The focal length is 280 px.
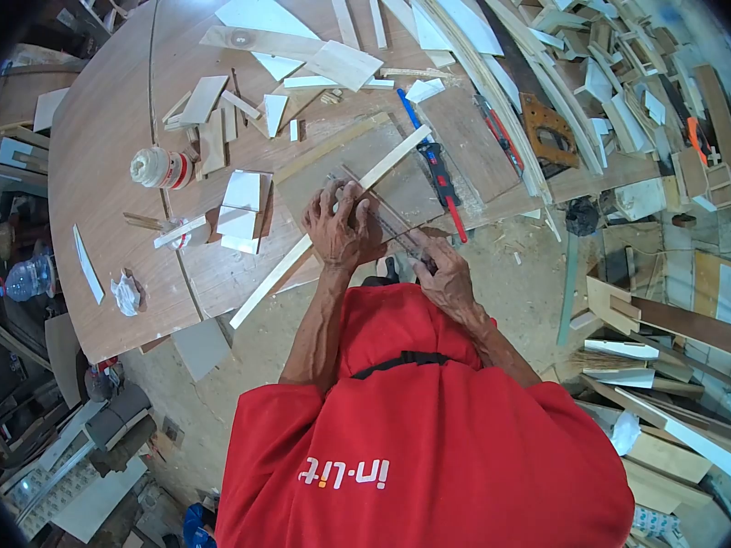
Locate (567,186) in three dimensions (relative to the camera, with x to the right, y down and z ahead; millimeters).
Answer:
(413, -185, 448)

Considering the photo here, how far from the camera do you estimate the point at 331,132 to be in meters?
0.469

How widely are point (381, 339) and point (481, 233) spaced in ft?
3.288

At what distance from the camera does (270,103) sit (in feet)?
1.471

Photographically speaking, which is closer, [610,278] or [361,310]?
[361,310]

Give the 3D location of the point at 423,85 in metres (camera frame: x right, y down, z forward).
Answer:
(0.103, -0.350, 0.426)

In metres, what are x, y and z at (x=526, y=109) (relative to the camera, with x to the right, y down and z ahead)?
(0.294, -0.311, 0.394)

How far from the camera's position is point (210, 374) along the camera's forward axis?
1451 millimetres

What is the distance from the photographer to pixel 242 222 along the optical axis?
48.0cm

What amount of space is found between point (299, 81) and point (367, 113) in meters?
0.146

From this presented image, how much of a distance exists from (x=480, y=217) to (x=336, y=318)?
0.310 m

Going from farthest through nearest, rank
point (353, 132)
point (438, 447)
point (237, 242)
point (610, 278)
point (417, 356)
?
point (610, 278) > point (237, 242) > point (353, 132) > point (417, 356) > point (438, 447)

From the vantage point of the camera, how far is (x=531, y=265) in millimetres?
1245

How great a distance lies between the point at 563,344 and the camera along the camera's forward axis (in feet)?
4.290

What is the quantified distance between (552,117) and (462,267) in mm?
358

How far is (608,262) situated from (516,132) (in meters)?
1.415

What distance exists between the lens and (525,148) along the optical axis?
1.363ft

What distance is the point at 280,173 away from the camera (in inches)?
18.76

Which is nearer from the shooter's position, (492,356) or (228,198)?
(492,356)

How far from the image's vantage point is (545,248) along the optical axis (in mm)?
1229

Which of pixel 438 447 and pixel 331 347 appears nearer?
pixel 438 447

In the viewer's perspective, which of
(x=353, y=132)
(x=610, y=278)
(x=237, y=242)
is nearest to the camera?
(x=353, y=132)

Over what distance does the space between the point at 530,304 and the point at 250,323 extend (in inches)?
57.75
